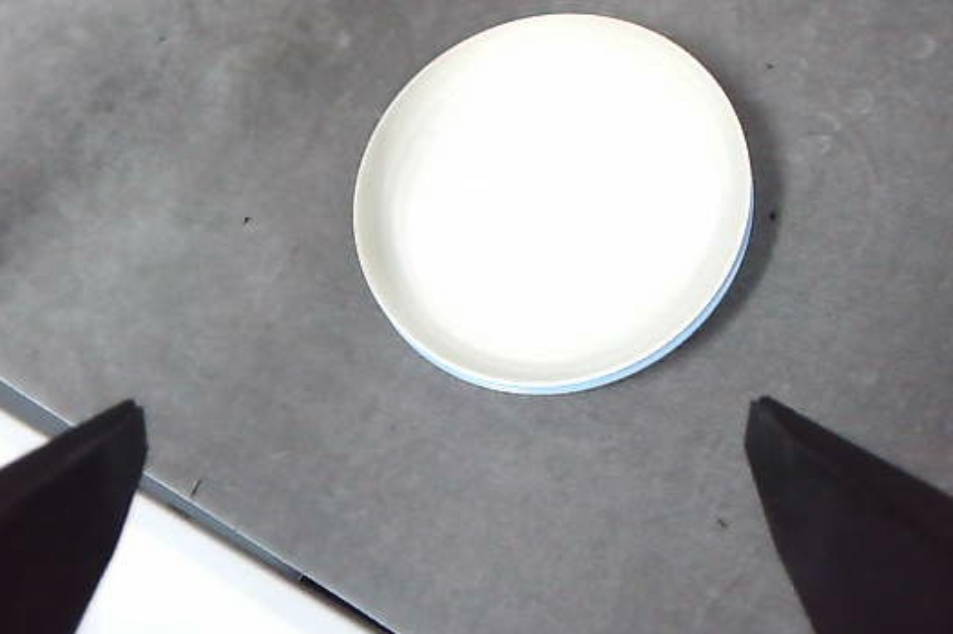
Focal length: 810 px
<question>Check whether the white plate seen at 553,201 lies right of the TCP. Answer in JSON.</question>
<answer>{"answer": true}</answer>
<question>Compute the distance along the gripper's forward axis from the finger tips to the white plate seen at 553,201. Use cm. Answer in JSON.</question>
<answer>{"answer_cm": 30.8}</answer>
